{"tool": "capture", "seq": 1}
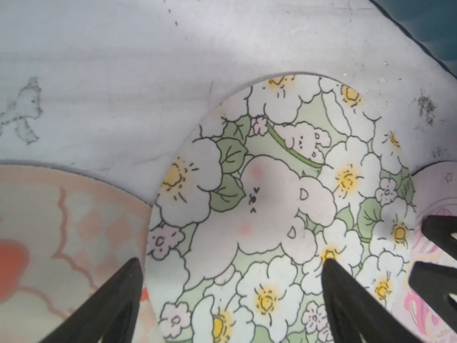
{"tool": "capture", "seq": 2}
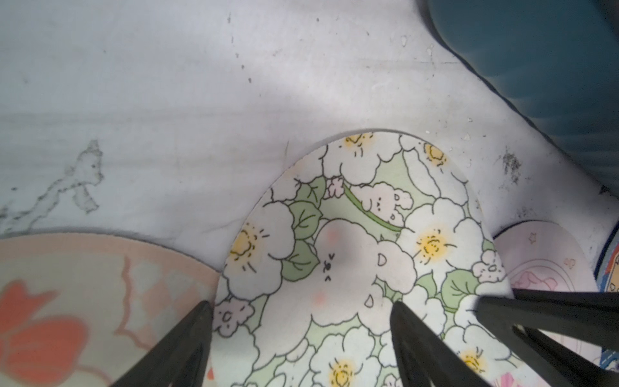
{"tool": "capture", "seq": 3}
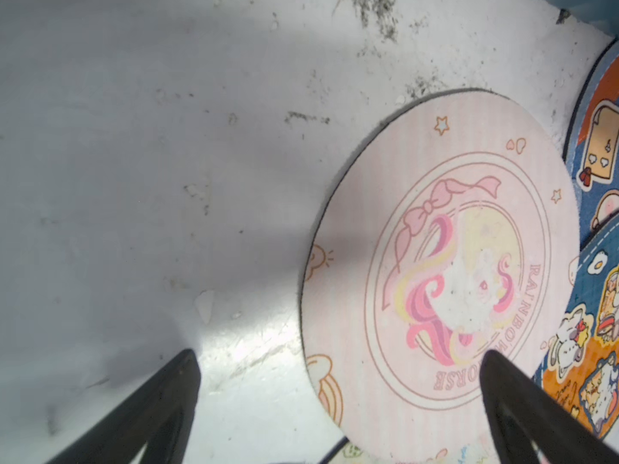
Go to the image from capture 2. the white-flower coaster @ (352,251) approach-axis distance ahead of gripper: 2.6 cm
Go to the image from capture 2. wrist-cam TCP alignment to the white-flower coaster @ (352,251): 2.4 cm right, 1.1 cm up
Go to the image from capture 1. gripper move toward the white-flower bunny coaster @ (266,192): 1.6 cm right, 1.4 cm up, 3.4 cm forward
